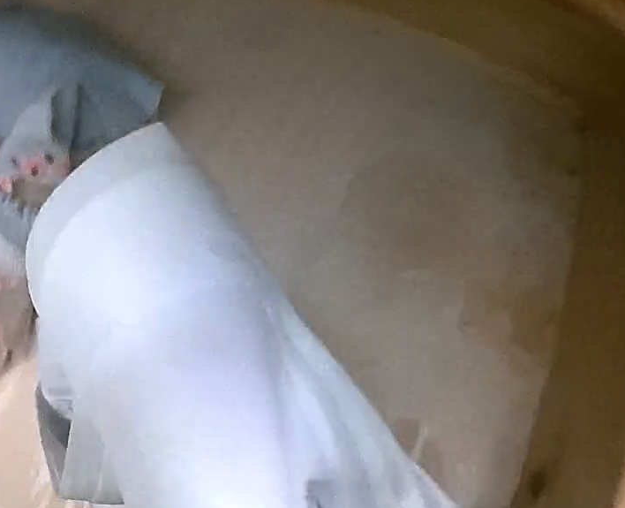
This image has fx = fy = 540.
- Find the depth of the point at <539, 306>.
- 23.7 cm
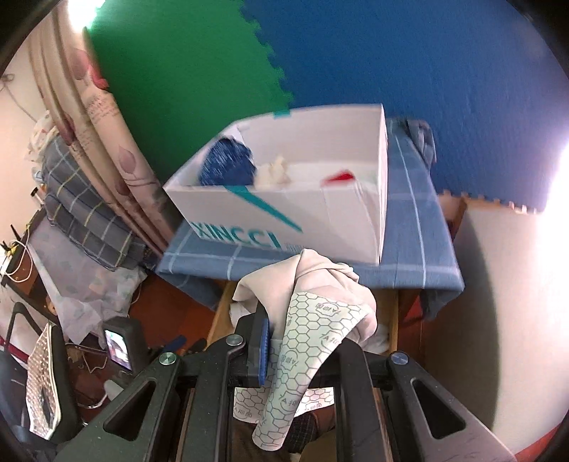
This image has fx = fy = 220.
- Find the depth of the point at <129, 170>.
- 50.5 cm
